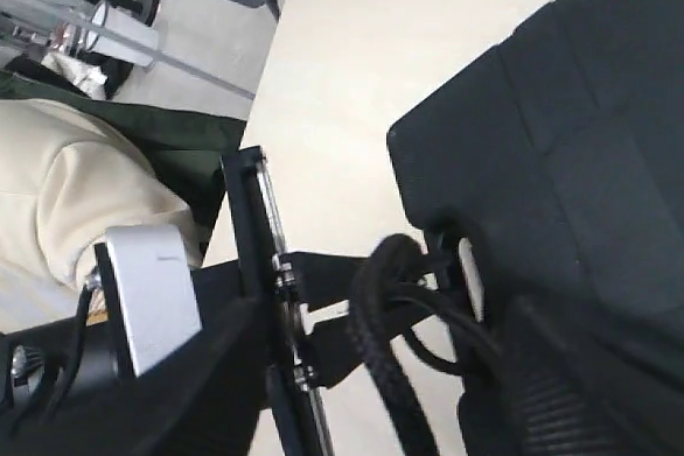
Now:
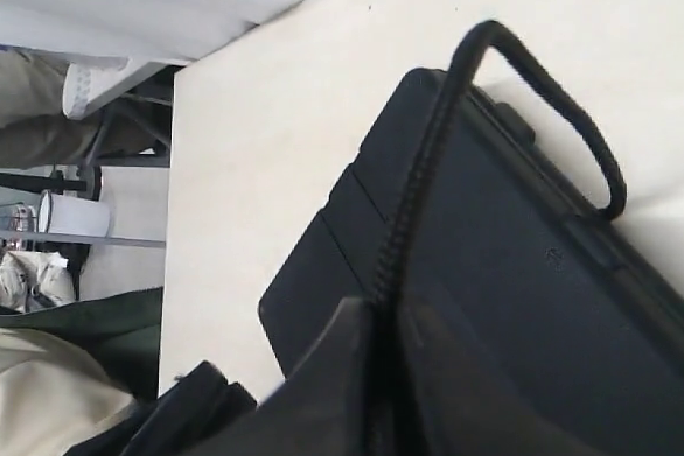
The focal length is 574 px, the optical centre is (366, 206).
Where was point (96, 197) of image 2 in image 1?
[149, 23]
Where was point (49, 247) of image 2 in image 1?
[92, 59]
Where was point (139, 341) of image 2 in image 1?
[194, 161]
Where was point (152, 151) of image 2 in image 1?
out of view
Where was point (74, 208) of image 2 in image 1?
[126, 26]
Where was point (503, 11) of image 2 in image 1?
out of view
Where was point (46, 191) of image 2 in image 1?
[103, 1]
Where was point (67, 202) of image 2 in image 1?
[121, 18]
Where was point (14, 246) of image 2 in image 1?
[57, 49]
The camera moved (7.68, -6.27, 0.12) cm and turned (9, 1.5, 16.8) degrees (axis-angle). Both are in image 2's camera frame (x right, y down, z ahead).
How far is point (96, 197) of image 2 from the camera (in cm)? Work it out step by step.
Same point in image 1: (149, 23)
Lens distortion: small
With the camera's turn undone = (149, 23) rotated by (-9, -1.5, -16.8) degrees = (108, 186)
Shift in x = 108 − 96 = 12 px
Pixels from centre = 108 − 366 = -258 px
Depth = (focal length × move right − pixels from centre × move ahead) ÷ shift = (574 × 7.68 − (-258) × 0.12) ÷ 12 = (4408.32 − (-30.96)) ÷ 12 = 4439.28 ÷ 12 = 369.9 cm
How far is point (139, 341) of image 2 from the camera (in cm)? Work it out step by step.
Same point in image 1: (194, 161)
Lens distortion: small
With the camera's turn undone = (194, 161) rotated by (-9, -1.5, -16.8) degrees = (184, 305)
Shift in x = 184 − 139 = 45 px
Pixels from centre = 184 − 366 = -182 px
Depth = (focal length × move right − pixels from centre × move ahead) ÷ shift = (574 × 7.68 − (-182) × 0.12) ÷ 45 = (4408.32 − (-21.84)) ÷ 45 = 4430.16 ÷ 45 = 98.4 cm
